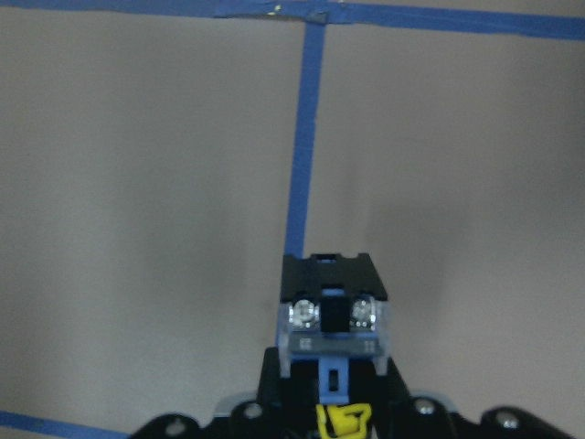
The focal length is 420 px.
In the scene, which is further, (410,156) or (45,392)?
(45,392)

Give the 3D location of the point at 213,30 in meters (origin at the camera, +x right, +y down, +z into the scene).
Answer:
(-0.040, -0.094, 0.210)

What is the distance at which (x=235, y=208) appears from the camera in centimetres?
21.8

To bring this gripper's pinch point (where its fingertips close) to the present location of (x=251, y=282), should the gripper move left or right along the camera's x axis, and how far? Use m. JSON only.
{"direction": "left", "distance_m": 0.034}

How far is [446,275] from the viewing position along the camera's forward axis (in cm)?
20.9

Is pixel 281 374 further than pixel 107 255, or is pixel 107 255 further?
pixel 107 255

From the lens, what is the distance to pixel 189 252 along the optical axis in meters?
0.224

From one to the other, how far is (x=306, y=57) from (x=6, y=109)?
164 mm

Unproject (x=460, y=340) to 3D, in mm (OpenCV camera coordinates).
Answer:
(83, 60, 211)

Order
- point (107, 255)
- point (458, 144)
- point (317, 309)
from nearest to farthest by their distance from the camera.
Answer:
point (317, 309)
point (458, 144)
point (107, 255)

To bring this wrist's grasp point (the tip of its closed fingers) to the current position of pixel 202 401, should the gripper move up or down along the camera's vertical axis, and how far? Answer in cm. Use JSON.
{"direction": "down", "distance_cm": 4.1}

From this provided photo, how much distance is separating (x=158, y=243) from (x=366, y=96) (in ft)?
0.428

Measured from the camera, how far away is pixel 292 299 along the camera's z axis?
0.120 metres

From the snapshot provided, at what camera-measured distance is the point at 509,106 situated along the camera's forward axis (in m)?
0.197

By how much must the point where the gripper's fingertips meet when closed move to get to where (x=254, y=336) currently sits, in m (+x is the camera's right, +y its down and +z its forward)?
(-0.033, 0.003, 0.064)

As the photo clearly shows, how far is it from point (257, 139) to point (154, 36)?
74mm

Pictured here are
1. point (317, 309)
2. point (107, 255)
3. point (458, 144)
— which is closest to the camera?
point (317, 309)

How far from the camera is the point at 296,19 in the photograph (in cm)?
20.4

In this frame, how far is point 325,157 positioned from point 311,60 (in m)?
0.047

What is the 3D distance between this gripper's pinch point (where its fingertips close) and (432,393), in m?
0.077

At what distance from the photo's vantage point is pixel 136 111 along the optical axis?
0.718 feet

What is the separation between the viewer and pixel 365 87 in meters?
0.204

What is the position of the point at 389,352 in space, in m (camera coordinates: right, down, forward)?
(0.049, 0.067, 0.217)

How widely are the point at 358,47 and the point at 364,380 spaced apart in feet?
0.497

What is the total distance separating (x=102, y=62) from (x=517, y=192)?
0.709 feet

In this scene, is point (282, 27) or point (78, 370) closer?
point (282, 27)

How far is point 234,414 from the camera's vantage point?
0.366ft
